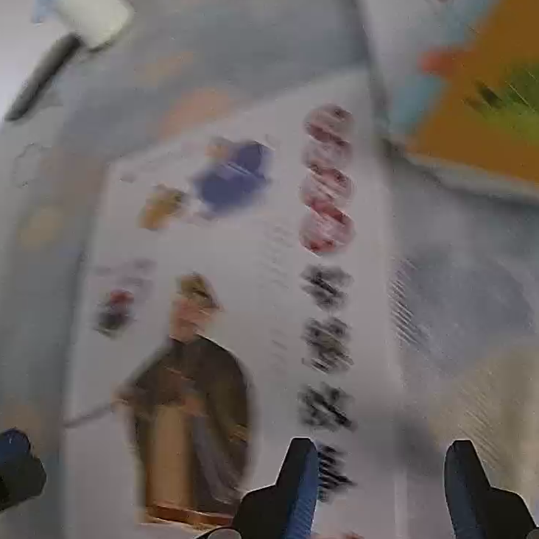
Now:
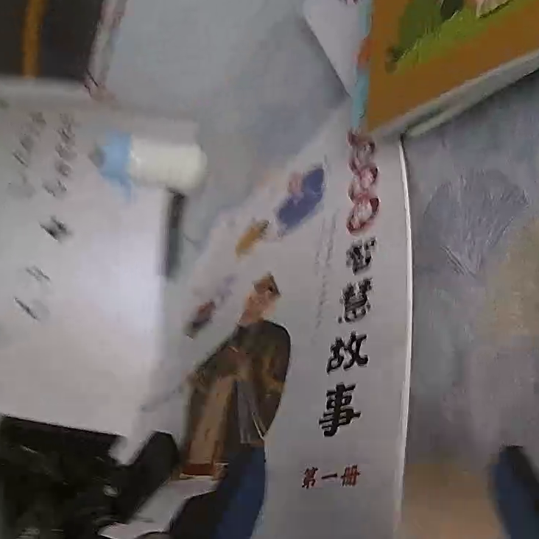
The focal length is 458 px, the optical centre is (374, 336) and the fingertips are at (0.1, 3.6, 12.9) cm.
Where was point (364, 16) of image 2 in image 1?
[455, 26]
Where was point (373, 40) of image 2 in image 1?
[464, 61]
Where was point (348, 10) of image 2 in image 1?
out of view
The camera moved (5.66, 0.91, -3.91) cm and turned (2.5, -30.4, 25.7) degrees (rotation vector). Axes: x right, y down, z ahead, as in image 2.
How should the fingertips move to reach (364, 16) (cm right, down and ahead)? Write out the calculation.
Same point in image 1: (455, 26)
Lens distortion: too large to triangulate
Depth ~ 20.3 cm
Right of the camera ~ -0.5 cm
Down from the camera ~ -17.3 cm
Offset = (right, down, depth) - fingertips = (-0.5, -17.3, 20.3) - (0.1, 3.6, 12.9) = (-0.6, -20.9, 7.4) cm
Would closing now pinch that exact spot? no
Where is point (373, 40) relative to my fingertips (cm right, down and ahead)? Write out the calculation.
Same point in image 1: (464, 61)
Lens distortion: large, but it mostly cancels out here
Without the rotation = (464, 61) rotated by (-2.5, 30.4, -25.7) degrees = (590, -35)
Shift in x = 590 - 373 = 217 px
Pixels from centre = 590 - 374 = 216 px
Depth = (focal length * move right - pixels from centre * move ahead) / shift = (458 * 5.66 - 216 * (-3.91)) / 217 = (2592.28 - (-844.56)) / 217 = 3436.84 / 217 = 15.8 cm
Right of the camera ~ -0.1 cm
Down from the camera ~ -12.0 cm
Offset = (right, down, depth) - fingertips = (-0.1, -12.0, 15.8) - (0.1, 3.6, 12.9) = (-0.2, -15.6, 2.9) cm
Would closing now pinch that exact spot? no
